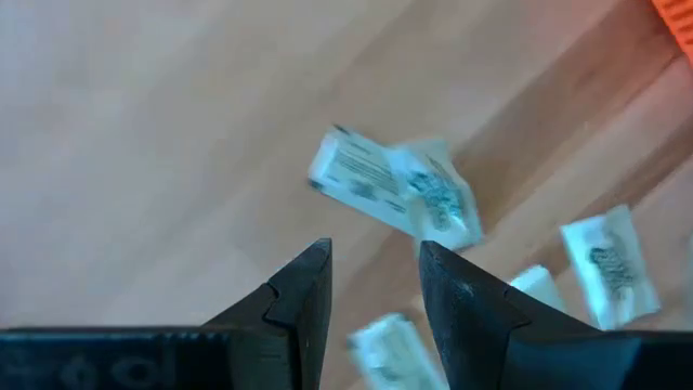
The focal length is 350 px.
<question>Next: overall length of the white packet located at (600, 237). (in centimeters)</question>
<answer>6.2cm</answer>
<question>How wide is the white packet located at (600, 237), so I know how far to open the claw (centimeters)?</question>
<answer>3.7cm</answer>
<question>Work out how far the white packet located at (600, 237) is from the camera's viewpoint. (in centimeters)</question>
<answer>18.7cm</answer>
